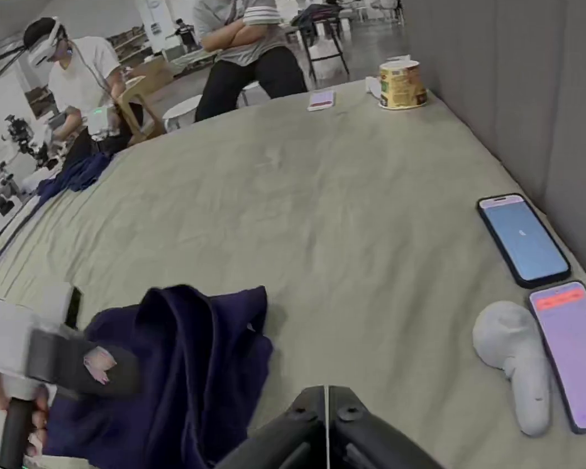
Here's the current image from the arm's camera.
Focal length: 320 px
Prompt: Give me the range from the camera to point (51, 187). (in centimetres) Number only.
Response: 114.2

Prompt: Give me the direct distance from point (509, 194) to point (540, 383). (in centimetres) Number only.
Response: 29.9

Prompt: From the camera, how far is point (303, 223)? (in centimetres) Number only.
Response: 48.9

Prompt: Checking: how far is point (285, 348) from my camera right now? (in centimetres) Number only.
Response: 33.4

Prompt: how far away is point (509, 194) from the camera in this shot
(in centimetres) Number only.
Response: 39.5

Prompt: Give the depth of point (189, 210) relative to the camera. (in centimetres) Number only.
Response: 62.3

Prompt: Estimate the distance between the camera and point (433, 60). (in centimetres) Number only.
Response: 69.0

Prompt: What depth does the camera see point (540, 383) at? (in centimetres) Number only.
Response: 19.1

